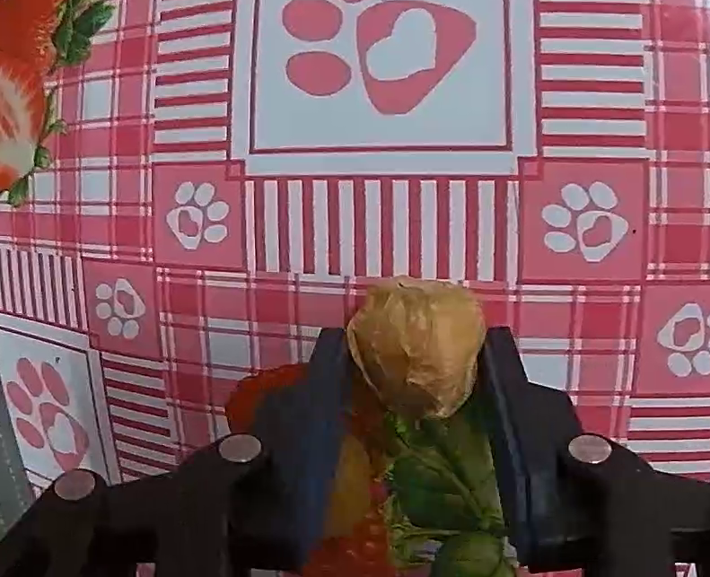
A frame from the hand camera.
Need the farther of the spot at (321, 470) and the spot at (55, 410) from the camera. Reply in plain English.
That's the spot at (55, 410).
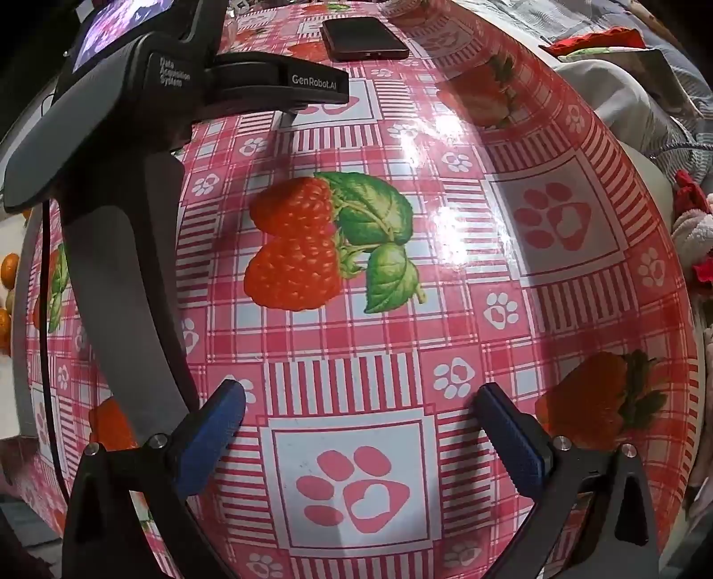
Need the farther of the spot at (562, 475) and the spot at (473, 492) from the camera. Reply in plain English.
That's the spot at (473, 492).
